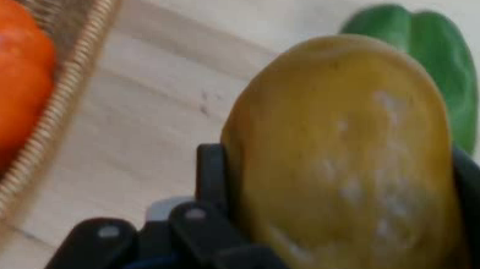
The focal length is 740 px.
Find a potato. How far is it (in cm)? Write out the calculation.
Location: (344, 164)
Edge pixels: (230, 189), (450, 156)
Span in the image = √((450 - 230)² + (189 - 156)²) = 222 px
True span ≈ 4.8 cm
Depth = focal length · true span / span in the image = 740 · 4.8 / 222 = 16.0 cm
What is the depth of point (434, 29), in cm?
34.1
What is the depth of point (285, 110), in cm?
16.0
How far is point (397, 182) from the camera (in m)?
0.149
